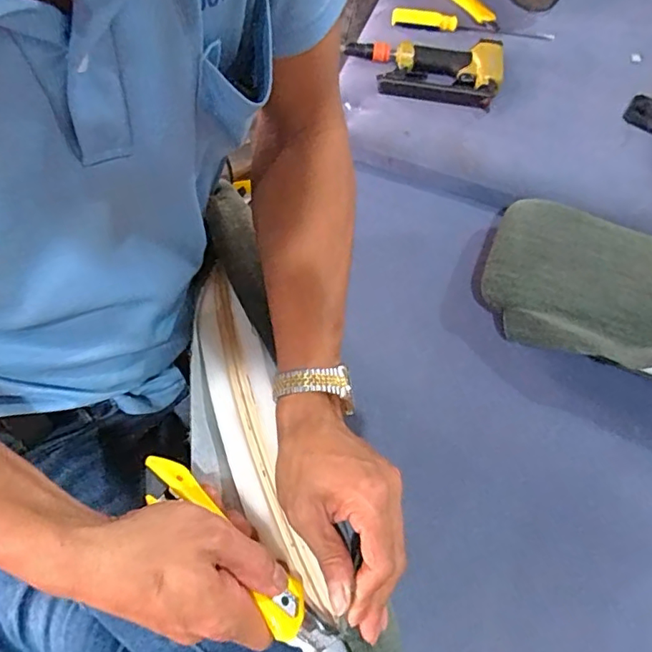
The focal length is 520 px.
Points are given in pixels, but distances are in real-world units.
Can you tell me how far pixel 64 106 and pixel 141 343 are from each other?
0.698 ft

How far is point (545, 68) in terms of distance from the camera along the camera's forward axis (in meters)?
0.891

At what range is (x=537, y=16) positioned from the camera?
97.7 centimetres

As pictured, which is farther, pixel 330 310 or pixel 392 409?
pixel 392 409

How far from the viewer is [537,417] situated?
0.620 meters

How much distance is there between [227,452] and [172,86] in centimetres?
25.1

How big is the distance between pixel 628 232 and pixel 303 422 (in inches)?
23.17

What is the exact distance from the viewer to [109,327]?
37.2cm

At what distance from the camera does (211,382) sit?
0.409 meters

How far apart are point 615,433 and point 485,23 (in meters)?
0.762

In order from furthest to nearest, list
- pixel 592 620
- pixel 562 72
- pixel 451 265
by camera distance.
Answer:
1. pixel 562 72
2. pixel 451 265
3. pixel 592 620

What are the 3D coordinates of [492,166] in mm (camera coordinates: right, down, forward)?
(258, -248, 786)

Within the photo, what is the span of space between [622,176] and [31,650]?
93.1 centimetres

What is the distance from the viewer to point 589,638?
51.9 cm

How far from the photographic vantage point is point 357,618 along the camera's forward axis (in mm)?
331

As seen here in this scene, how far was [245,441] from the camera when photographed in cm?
39.4

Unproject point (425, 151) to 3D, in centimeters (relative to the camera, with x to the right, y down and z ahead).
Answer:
(15.6, -27.4, 79.5)

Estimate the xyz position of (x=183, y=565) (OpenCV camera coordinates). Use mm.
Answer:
(-76, 128, 284)

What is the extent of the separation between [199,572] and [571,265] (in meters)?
0.581

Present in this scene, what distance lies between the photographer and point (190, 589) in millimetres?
283

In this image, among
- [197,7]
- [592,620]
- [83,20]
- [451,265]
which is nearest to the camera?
[83,20]

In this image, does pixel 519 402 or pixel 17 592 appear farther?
pixel 519 402

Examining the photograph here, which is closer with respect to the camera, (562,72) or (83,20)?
(83,20)
